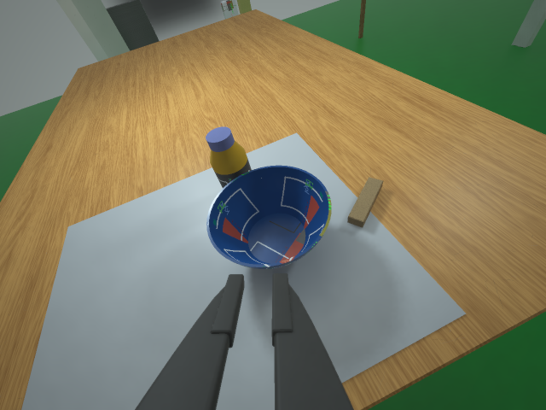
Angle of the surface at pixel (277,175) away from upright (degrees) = 21
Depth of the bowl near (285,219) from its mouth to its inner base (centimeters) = 5
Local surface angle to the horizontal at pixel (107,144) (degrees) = 0
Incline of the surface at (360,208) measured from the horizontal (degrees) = 0
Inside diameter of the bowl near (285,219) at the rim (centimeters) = 12
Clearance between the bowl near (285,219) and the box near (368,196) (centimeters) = 4
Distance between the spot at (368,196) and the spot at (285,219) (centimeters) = 10
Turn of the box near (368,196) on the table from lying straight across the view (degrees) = 57
